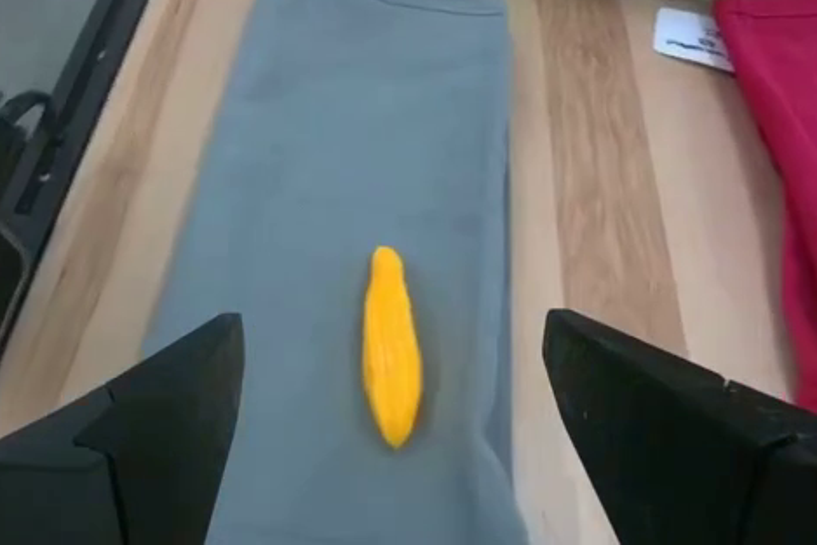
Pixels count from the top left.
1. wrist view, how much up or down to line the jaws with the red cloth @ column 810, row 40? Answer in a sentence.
You need 48mm up.
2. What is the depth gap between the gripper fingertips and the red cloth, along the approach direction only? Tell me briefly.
Roughly 195mm ahead of the tips.
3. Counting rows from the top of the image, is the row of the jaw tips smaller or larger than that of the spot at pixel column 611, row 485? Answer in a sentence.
The row number is smaller for the jaw tips.
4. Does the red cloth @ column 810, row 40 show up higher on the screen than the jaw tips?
Yep.
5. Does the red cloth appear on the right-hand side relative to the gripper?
Yep.
